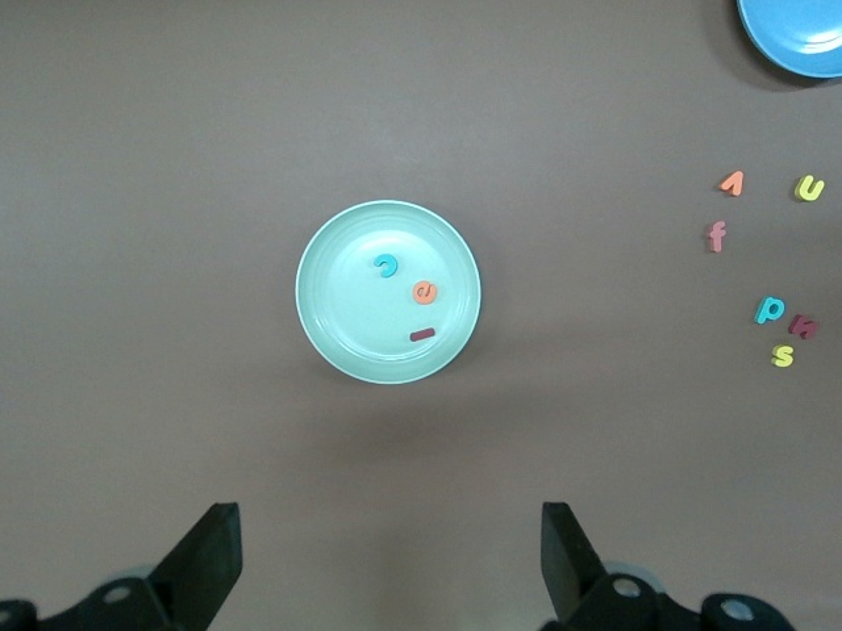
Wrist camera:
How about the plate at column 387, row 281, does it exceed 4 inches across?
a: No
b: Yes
b
